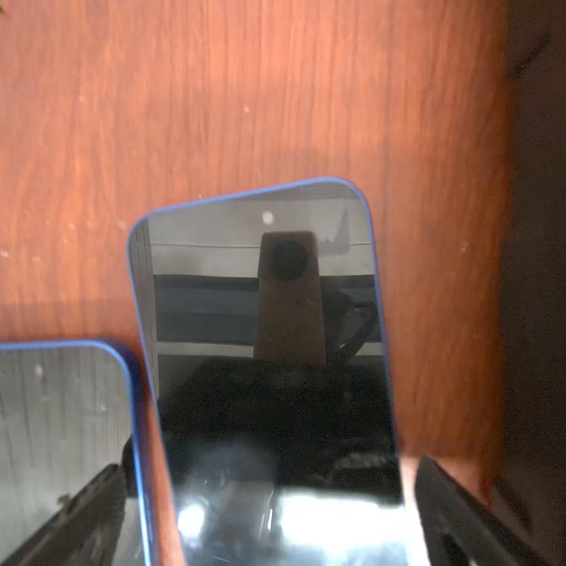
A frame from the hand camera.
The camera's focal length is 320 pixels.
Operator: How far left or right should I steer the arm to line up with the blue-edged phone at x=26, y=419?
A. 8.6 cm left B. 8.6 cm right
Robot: A
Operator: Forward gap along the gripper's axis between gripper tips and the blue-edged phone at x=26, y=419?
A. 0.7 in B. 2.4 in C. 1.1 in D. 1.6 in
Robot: A
